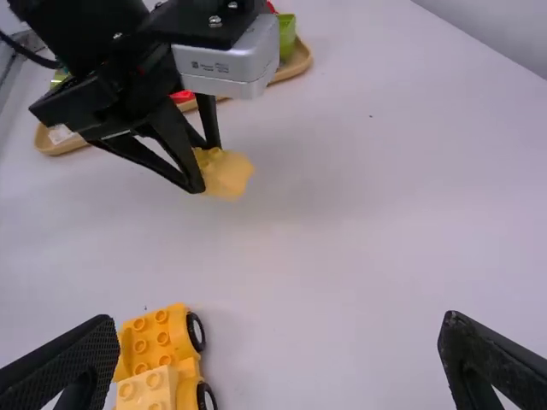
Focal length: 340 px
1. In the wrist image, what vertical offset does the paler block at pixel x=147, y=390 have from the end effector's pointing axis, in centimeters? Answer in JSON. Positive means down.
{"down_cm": 10.1}
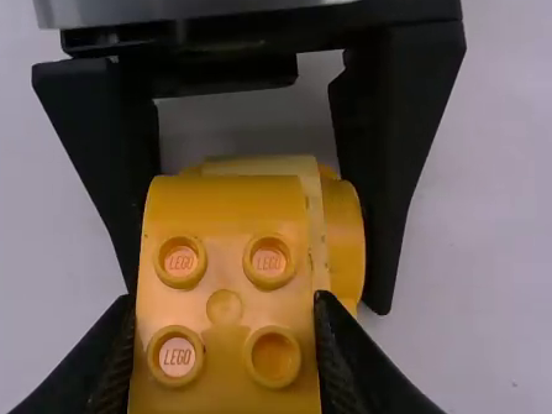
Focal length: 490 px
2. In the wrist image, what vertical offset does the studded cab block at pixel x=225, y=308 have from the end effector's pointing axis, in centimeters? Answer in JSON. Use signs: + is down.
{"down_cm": -0.9}
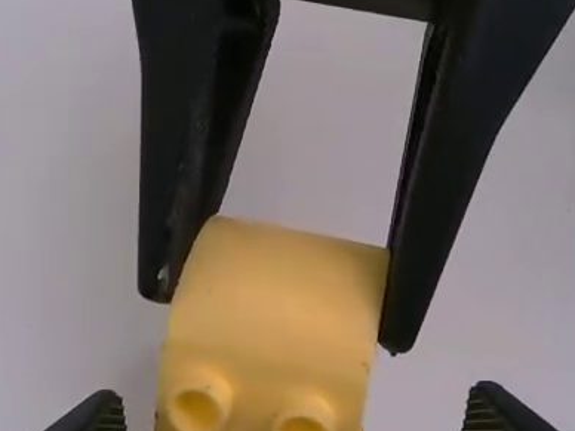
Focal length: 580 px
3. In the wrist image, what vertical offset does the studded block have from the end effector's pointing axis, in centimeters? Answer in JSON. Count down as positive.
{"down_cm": -1.7}
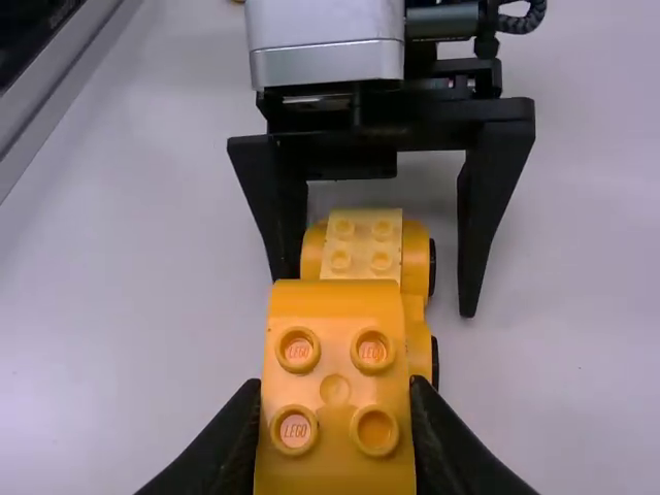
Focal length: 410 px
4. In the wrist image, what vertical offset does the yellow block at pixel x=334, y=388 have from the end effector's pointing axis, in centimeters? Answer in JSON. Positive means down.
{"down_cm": -1.0}
